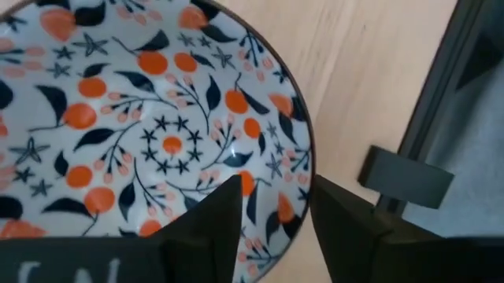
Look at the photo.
If the camera pans steadily, which direction, right or left, keeps the black frame rail at (441, 102) in view the longest?
right
Suppose the photo fades out column by column, beginning on the right. Is the black frame rail at (441, 102) gone before the middle of the picture?
yes
